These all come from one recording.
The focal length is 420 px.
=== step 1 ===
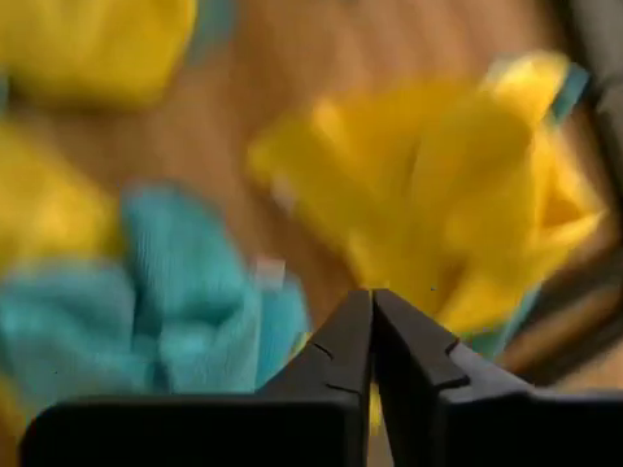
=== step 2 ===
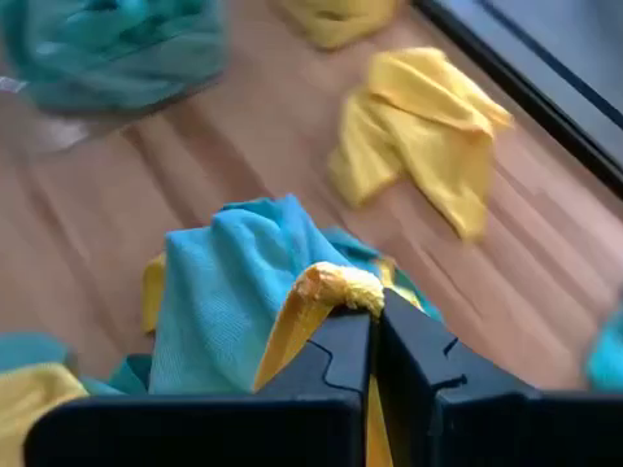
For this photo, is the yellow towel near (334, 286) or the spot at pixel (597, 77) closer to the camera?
The yellow towel near (334, 286).

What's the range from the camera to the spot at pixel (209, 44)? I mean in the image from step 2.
About 16.8 inches.

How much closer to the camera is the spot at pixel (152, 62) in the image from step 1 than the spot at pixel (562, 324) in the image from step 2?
4.4 inches.

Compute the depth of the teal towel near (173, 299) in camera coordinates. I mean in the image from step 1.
About 9.3 inches.

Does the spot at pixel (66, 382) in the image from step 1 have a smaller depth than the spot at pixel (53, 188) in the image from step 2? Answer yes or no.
Yes.

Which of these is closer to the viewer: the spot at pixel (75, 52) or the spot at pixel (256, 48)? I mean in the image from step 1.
The spot at pixel (75, 52).

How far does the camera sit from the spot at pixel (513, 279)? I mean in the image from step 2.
About 15.7 inches.

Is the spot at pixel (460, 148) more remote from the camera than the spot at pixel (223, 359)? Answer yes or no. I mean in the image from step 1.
Yes.

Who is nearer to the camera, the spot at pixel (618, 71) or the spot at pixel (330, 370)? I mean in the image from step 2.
The spot at pixel (330, 370).

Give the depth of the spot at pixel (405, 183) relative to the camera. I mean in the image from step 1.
About 11.8 inches.

